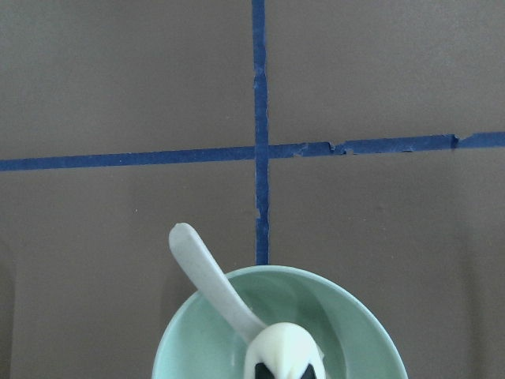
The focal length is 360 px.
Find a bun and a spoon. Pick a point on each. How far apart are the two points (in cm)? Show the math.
Bun: pixel (283, 352), depth: about 17.2 cm
Spoon: pixel (207, 275), depth: about 20.9 cm
Difference in the image plane: about 4.9 cm
Depth difference = 20.9 - 17.2 = 3.7 cm
Straight-line distance = sqrt(difference in the image plane^2 + depth difference^2) = sqrt(4.9^2 + 3.7^2) = 6.1 cm
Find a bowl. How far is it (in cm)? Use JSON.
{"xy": [180, 347], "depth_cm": 21.6}
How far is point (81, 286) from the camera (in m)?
0.282
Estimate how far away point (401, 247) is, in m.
0.235
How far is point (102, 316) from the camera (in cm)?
27.5
